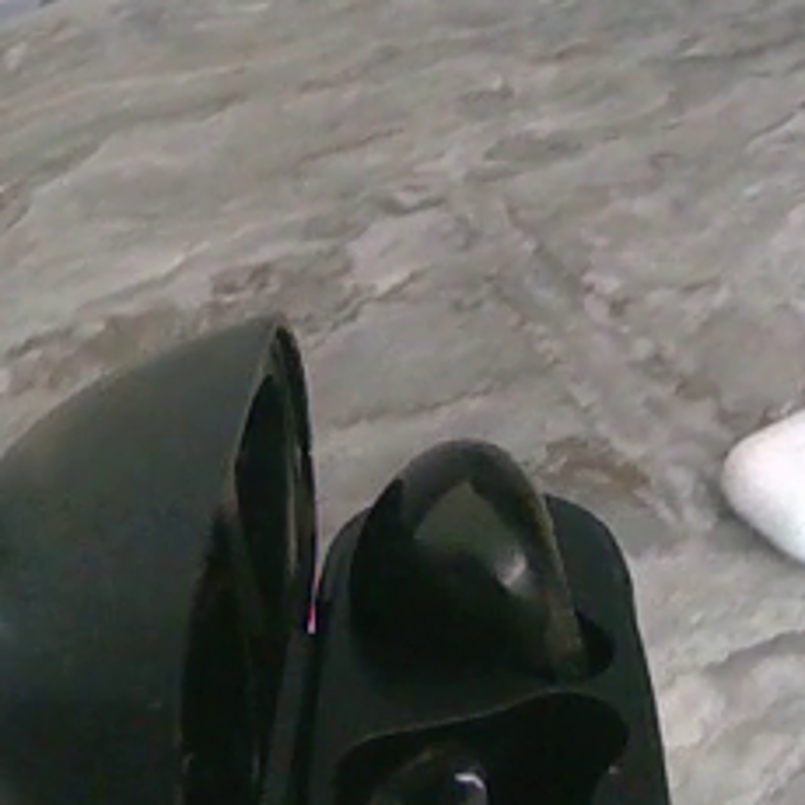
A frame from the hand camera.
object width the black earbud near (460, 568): 1.2cm.
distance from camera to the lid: 6.1cm.
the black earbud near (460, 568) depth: 8.1cm.
